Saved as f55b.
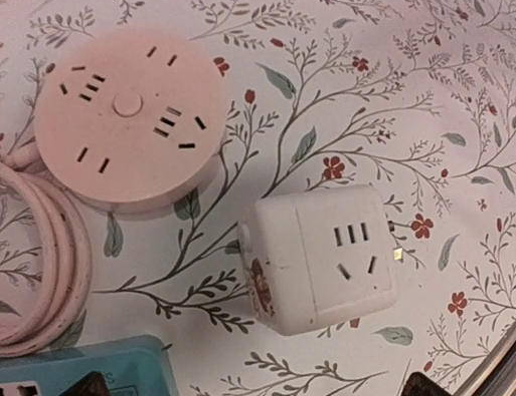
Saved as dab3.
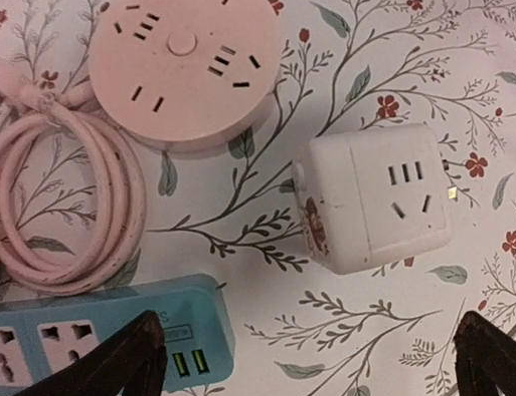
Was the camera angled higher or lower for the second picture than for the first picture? lower
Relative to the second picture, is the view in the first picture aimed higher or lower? higher
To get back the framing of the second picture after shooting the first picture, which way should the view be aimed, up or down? down
